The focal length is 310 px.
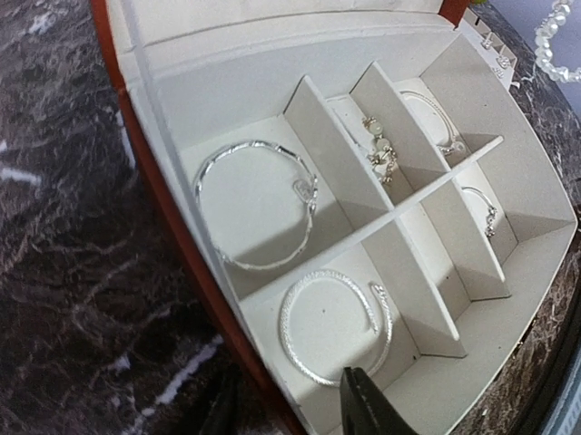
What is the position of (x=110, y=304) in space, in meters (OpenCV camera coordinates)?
(-0.079, 0.039, 0.124)

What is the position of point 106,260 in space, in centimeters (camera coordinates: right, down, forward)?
(-8.2, 1.9, 12.9)

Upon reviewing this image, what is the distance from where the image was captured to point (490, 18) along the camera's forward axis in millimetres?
371

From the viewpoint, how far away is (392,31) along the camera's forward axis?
5.85 inches

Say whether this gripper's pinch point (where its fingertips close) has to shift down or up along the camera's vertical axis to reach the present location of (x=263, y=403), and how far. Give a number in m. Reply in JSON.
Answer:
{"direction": "down", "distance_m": 0.033}

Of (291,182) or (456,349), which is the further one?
(291,182)

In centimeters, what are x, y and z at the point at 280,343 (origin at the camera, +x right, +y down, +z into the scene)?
(-0.1, 5.9, 13.9)

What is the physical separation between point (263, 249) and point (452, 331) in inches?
3.96

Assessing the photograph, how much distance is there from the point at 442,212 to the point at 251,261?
117 mm

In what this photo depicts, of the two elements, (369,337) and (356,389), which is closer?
(356,389)

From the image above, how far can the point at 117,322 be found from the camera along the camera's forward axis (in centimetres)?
12.3

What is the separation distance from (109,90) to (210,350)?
151 mm

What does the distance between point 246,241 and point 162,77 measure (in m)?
0.085

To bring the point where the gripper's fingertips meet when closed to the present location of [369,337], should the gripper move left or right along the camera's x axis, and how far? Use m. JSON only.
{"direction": "right", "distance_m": 0.043}

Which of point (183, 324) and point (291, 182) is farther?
point (291, 182)

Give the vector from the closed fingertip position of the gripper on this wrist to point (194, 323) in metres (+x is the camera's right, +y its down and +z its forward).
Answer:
(-0.042, -0.006, 0.040)

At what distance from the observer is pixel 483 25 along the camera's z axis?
11.67 inches

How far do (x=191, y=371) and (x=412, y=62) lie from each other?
23.7cm

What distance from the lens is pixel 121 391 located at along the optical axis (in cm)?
11.3

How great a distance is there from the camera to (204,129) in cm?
14.6

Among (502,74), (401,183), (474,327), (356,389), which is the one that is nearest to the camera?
(356,389)

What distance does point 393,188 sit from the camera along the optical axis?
18.2 cm

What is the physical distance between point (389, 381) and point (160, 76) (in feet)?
0.586

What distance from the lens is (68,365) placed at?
0.358ft

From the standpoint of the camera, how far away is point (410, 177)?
0.181m

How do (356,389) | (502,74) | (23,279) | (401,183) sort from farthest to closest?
(502,74)
(401,183)
(23,279)
(356,389)

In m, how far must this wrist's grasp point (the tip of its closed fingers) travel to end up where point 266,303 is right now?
0.053
